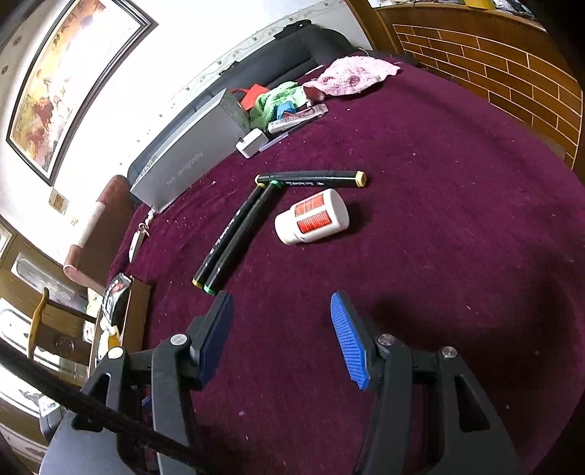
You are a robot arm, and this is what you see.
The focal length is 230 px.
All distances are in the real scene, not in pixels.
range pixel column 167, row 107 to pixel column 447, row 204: 1.772 m
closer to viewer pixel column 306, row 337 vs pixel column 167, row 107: Pixel column 306, row 337
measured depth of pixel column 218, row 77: 1.211 m
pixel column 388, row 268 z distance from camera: 0.145 m
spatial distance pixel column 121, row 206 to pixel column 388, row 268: 1.888 m
